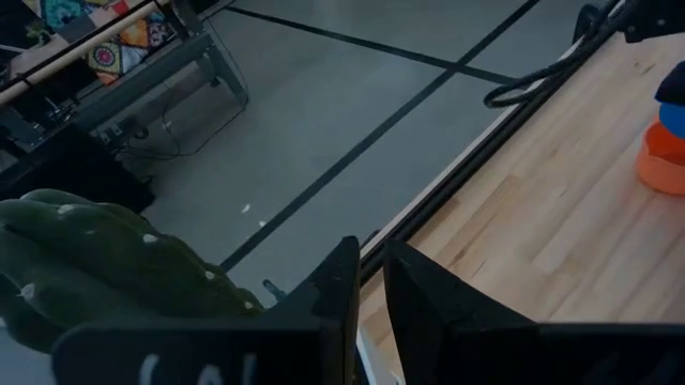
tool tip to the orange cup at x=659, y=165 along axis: 27.3 cm.
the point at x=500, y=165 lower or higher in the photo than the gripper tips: Higher.
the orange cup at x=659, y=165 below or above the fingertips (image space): Above.
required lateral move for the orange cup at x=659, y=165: Right.
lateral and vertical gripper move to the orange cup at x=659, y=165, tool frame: 33.7 cm to the right, 4.2 cm down.
